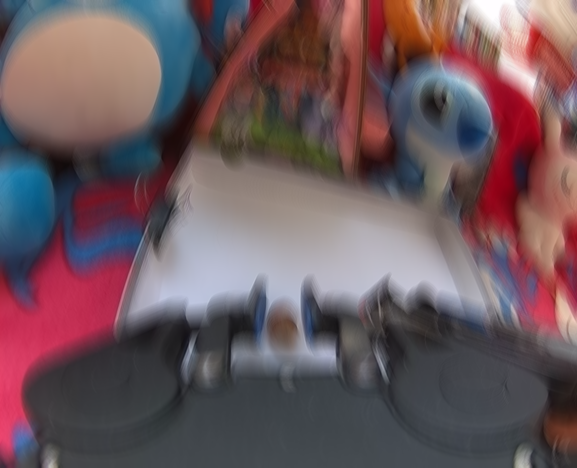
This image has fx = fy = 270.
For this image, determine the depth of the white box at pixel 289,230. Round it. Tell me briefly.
In camera coordinates, the white box at pixel 289,230 has a depth of 0.23 metres.

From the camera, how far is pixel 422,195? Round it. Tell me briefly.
Pixel 422,195 appears at a camera distance of 0.28 metres.

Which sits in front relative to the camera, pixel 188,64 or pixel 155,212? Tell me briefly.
Of pixel 188,64 and pixel 155,212, the lower depth value goes to pixel 155,212.

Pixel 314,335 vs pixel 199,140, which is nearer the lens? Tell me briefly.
Between pixel 314,335 and pixel 199,140, the one that comes first in depth is pixel 314,335.

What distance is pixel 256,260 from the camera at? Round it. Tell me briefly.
Looking through the camera, pixel 256,260 is about 0.20 metres away.

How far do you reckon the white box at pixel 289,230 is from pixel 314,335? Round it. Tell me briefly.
Going straight from the white box at pixel 289,230 to pixel 314,335 covers 0.14 metres.

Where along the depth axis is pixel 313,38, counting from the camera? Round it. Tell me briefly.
In this image, the depth of pixel 313,38 is roughly 0.18 metres.

